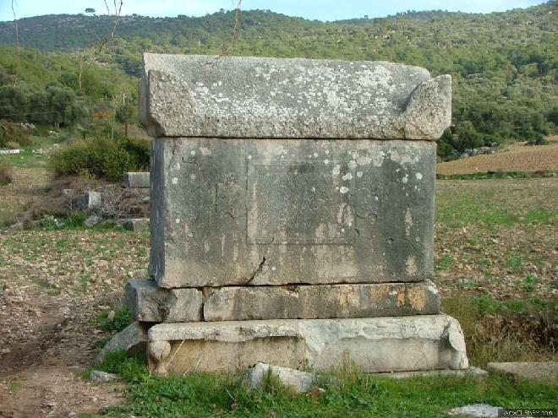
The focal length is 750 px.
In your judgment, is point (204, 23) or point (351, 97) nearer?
point (351, 97)

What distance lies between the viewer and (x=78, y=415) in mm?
4613

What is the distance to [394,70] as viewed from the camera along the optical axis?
5.95 metres

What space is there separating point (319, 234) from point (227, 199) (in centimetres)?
74

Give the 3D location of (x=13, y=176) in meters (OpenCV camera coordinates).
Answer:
(-9.89, -1.20, 27.94)

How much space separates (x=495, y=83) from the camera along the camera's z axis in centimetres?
5669

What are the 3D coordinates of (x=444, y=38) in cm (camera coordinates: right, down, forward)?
(1275, -1317, 5791)

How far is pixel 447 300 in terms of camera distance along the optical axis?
7449 millimetres

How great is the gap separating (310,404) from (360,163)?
74.5 inches

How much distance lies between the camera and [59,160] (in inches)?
907

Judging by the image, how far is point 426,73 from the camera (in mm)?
5996

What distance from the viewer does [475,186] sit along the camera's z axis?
1080 inches

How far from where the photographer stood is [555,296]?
8.15m

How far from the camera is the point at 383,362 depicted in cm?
560

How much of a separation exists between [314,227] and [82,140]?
2099 cm

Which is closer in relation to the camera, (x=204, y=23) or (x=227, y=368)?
(x=227, y=368)

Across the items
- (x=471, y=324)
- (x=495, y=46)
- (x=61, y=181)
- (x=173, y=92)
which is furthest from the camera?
(x=495, y=46)

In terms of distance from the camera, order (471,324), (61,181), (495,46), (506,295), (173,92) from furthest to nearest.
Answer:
(495,46) > (61,181) > (506,295) > (471,324) > (173,92)

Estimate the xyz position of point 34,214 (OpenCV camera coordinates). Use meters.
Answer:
(-5.70, 0.12, 17.50)

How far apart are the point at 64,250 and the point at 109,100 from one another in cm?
3216

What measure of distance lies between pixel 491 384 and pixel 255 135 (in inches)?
95.5

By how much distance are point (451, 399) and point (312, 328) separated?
1129 millimetres

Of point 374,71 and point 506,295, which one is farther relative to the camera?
point 506,295
